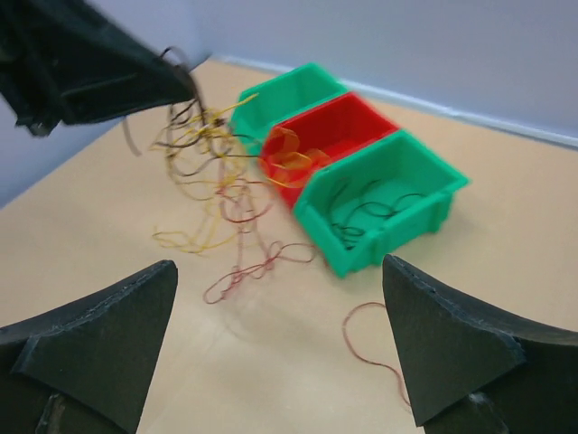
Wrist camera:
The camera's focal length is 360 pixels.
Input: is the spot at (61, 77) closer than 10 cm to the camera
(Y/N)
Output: N
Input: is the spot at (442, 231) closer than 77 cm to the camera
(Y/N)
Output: Y
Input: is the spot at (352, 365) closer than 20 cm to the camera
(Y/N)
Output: N
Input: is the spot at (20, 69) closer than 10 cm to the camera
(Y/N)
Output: N
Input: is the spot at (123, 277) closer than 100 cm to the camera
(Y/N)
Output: Y
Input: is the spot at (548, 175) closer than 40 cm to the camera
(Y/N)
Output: N
